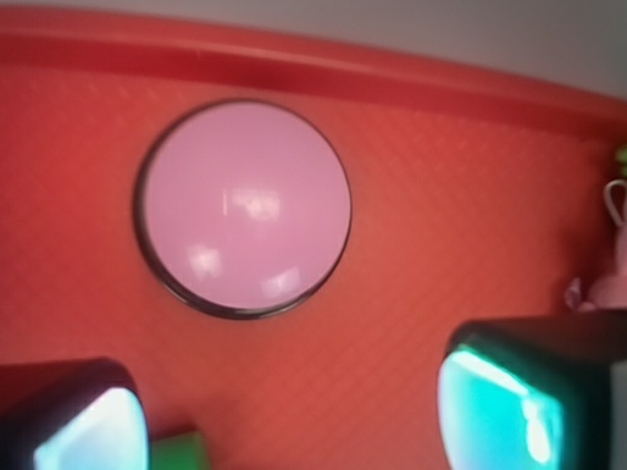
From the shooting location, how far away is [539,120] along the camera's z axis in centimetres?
19.4

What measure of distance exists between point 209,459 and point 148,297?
0.075 m

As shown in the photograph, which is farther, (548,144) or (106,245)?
(548,144)

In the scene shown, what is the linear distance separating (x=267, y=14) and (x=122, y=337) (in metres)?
0.140

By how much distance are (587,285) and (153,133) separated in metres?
0.229

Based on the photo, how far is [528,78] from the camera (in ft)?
0.599

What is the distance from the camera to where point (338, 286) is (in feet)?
0.592

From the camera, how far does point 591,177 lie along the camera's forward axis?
0.209 metres

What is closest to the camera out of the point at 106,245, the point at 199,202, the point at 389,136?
the point at 199,202

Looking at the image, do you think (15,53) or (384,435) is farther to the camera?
(384,435)

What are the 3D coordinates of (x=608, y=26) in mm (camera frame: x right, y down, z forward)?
(112, -79, 144)

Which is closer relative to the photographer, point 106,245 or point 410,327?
point 106,245

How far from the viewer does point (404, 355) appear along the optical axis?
0.621ft

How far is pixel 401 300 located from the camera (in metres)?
0.188

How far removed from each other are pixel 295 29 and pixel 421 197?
9.0 cm

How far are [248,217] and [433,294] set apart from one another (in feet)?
0.337

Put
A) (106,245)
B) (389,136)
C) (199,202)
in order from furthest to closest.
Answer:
(389,136)
(106,245)
(199,202)

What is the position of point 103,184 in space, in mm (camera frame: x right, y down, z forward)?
(-84, -20, 157)

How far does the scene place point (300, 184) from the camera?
0.459ft

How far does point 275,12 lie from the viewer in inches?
5.78

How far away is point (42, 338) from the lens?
0.154 m

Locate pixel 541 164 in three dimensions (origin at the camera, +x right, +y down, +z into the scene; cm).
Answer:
(11.4, -3.6, 20.2)

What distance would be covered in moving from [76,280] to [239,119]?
9.3 cm
